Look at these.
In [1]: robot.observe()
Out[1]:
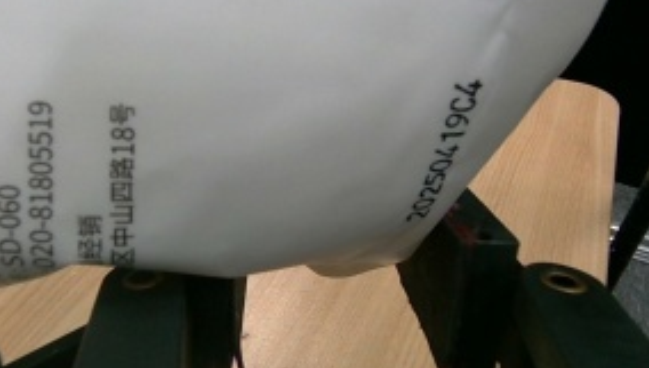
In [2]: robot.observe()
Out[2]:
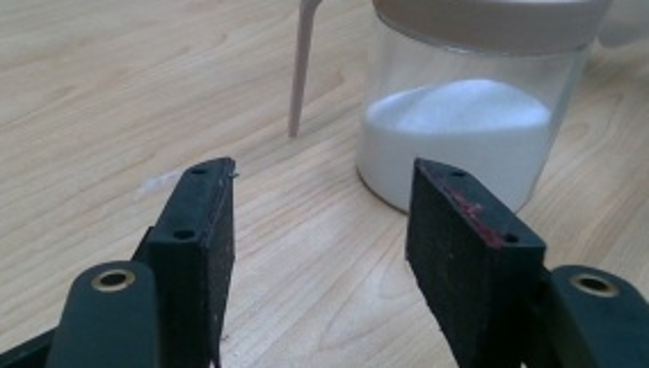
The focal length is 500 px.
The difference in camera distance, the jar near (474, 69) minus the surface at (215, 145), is -8cm.
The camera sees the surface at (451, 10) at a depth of 16cm.
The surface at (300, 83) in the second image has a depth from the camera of 20cm.
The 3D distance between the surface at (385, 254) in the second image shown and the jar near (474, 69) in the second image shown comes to 7cm.
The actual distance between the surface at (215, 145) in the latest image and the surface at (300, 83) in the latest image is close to 6cm.
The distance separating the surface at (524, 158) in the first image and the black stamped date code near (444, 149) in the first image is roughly 23cm.
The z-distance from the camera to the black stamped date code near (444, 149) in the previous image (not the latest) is 7cm.
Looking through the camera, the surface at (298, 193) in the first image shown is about 6cm away.
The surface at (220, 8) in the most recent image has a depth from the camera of 39cm.
